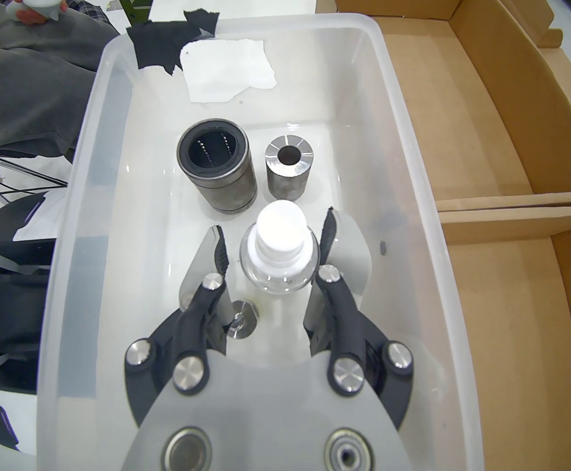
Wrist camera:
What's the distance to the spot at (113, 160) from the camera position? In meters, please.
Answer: 0.144
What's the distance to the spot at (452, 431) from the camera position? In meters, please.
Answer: 0.087
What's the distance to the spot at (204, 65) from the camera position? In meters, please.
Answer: 0.168
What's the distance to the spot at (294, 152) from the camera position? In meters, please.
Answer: 0.171
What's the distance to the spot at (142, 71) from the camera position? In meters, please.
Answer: 0.165
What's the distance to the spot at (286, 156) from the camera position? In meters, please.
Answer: 0.174
